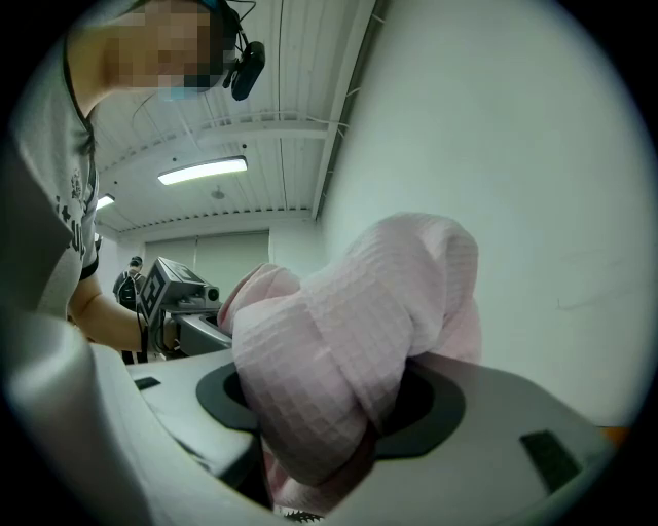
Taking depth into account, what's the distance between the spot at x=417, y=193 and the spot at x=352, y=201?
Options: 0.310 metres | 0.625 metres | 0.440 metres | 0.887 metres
0.887 metres
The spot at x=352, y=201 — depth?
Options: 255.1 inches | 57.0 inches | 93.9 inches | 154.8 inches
57.0 inches
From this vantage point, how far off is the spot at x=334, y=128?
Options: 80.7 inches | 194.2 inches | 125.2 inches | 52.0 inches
52.0 inches
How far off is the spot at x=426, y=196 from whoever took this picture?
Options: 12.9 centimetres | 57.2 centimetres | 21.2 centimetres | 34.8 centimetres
57.2 centimetres
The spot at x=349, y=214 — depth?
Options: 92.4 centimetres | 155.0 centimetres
155.0 centimetres
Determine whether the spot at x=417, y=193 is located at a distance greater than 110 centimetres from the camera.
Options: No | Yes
No
